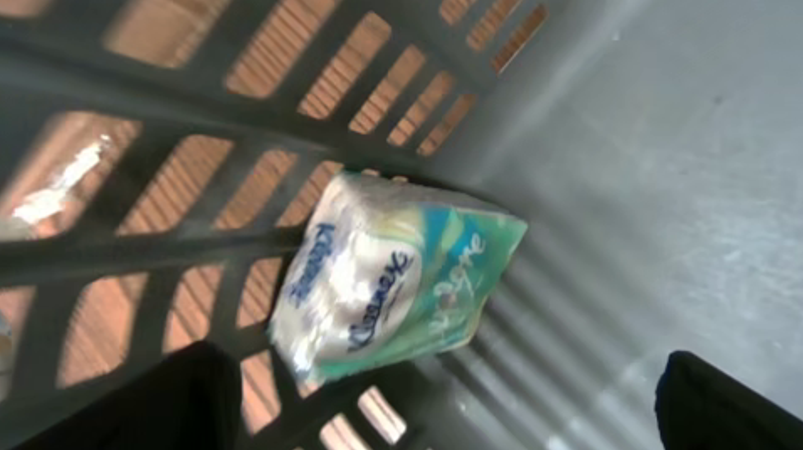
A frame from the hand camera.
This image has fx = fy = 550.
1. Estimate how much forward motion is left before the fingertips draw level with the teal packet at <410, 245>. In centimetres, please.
around 5.1 centimeters
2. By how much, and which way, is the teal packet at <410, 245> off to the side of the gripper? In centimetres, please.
left by 0.8 centimeters
